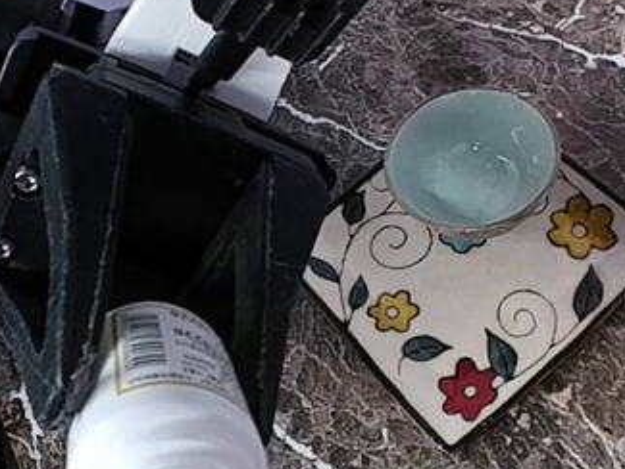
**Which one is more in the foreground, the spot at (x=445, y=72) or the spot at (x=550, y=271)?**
the spot at (x=550, y=271)

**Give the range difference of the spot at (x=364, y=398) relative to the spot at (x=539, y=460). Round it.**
roughly 0.06 meters

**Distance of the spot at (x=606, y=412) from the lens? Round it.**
roughly 0.38 meters

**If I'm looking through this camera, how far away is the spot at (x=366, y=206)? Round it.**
roughly 0.51 meters

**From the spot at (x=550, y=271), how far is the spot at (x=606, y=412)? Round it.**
roughly 0.10 meters

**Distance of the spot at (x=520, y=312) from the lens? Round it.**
roughly 0.43 meters

